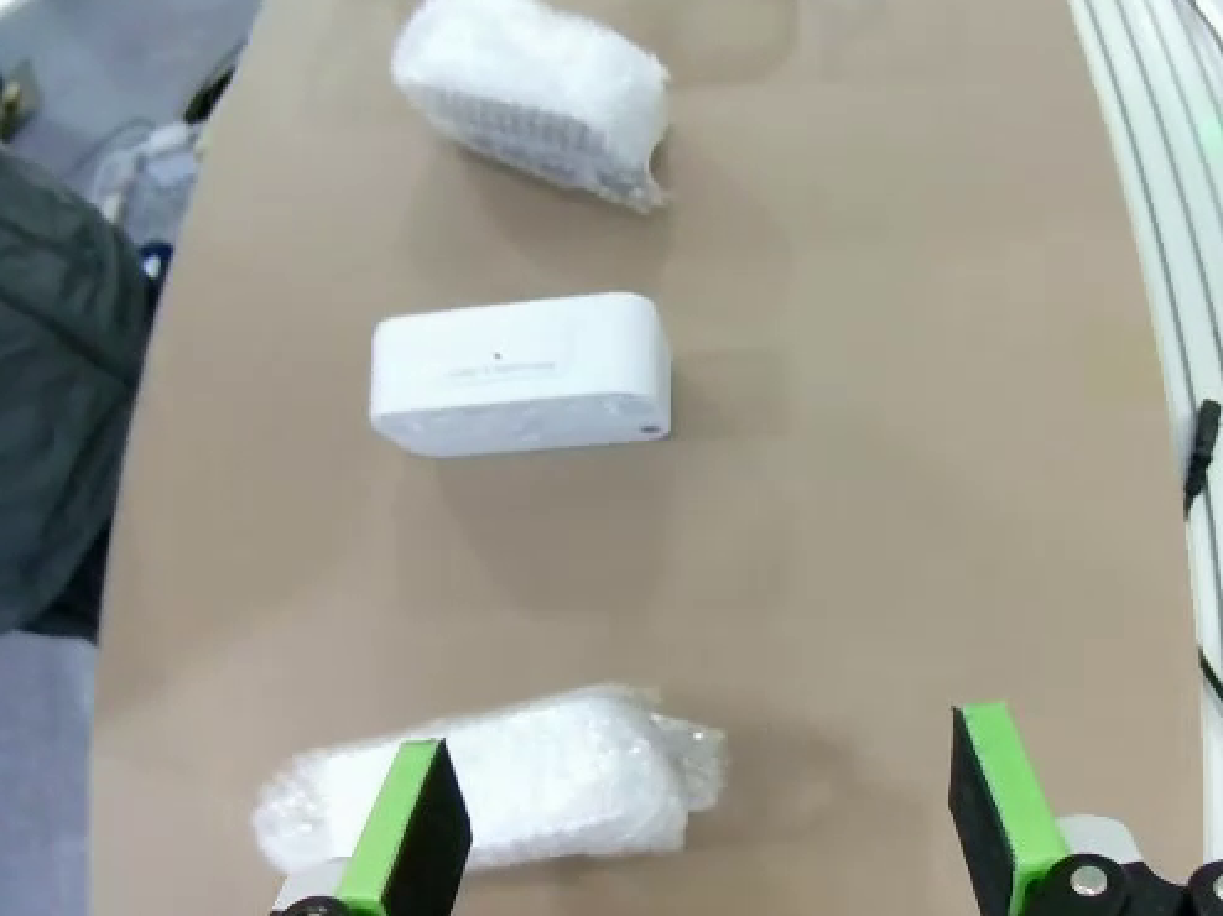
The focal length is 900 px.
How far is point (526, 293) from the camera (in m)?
0.473
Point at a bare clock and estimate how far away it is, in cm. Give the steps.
Pixel: (521, 372)
Edge pixels: (369, 389), (670, 363)
Apparent size = sqrt((670 - 369)**2 + (389 - 363)**2) = 302 px
Actual size ~ 13.7 cm
Distance = focal length * actual size / apparent size = 900 * 13.7 / 302 = 40.8 cm
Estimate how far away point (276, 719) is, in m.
0.424
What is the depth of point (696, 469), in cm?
43.3
